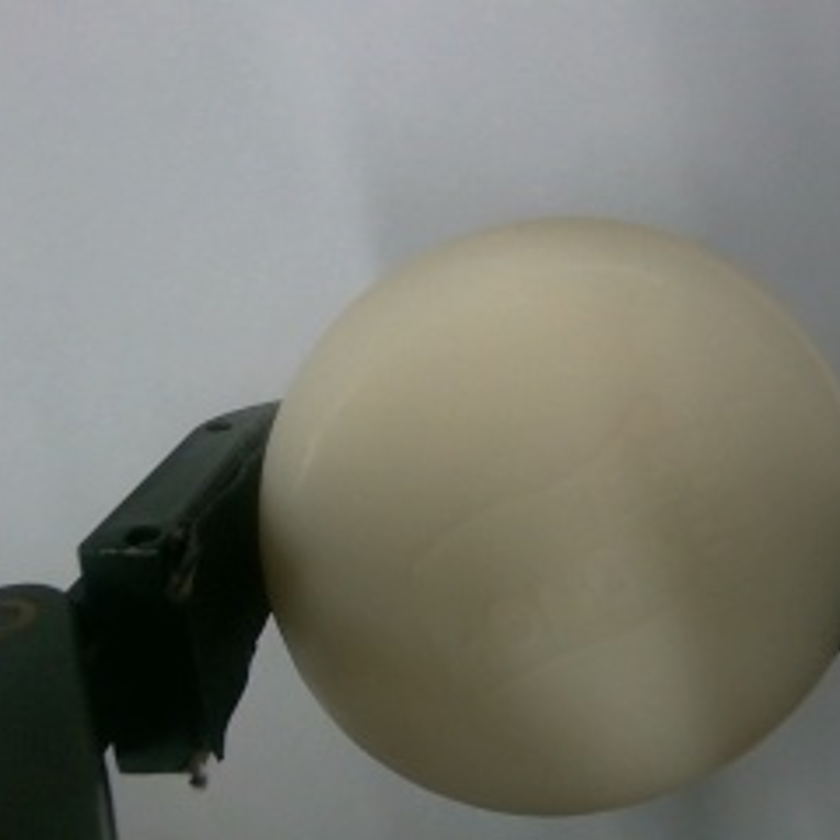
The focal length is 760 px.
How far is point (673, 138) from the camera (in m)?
0.137
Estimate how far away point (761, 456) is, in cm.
6.8
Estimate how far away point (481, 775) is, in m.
0.072
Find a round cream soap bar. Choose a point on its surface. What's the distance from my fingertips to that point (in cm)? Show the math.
Where the fingertips would meet: at (527, 463), depth: about 11.2 cm
Round cream soap bar: at (565, 516), depth: about 6.7 cm
Ahead = object depth - fingertip depth = 6.7 - 11.2 = -4.5 cm
Right of the fingertips: about 0.0 cm
Down from the fingertips: about 0.2 cm
Distance = sqrt(ahead^2 + right^2 + down^2) = sqrt((-4.5)^2 + 0.0^2 + 0.2^2) = 4.5 cm
